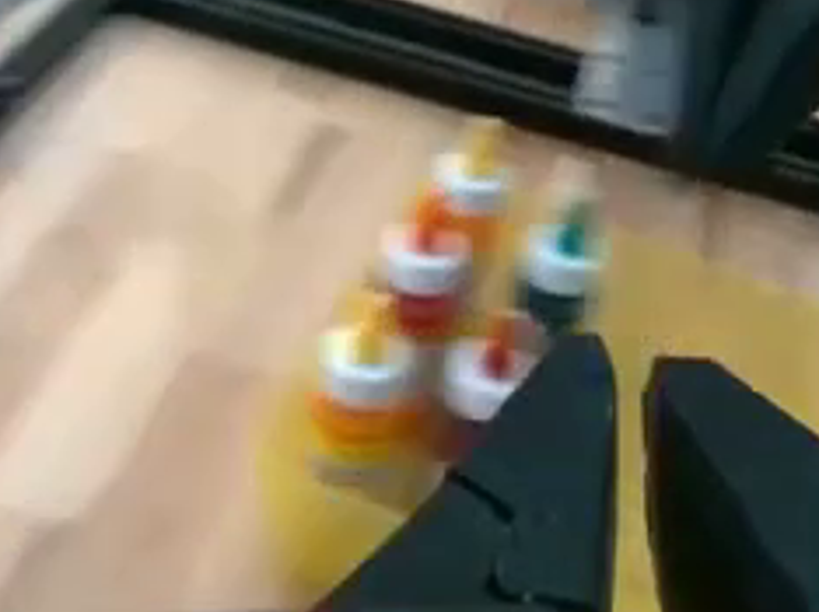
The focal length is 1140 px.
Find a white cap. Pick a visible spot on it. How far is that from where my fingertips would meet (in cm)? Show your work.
Where the fingertips would meet: at (643, 390), depth ≈ 11.0 cm
White cap: at (425, 271), depth ≈ 41.8 cm
Ahead = object depth - fingertip depth = 41.8 - 11.0 = 30.8 cm
Right of the fingertips ≈ -5.2 cm
Down from the fingertips ≈ 1.0 cm
Straight-line distance = √(ahead² + right² + down²) = √(30.8² + (-5.2)² + 1.0²) = 31.3 cm
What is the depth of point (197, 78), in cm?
63.6
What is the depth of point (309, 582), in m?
0.41
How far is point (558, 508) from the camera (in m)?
0.07
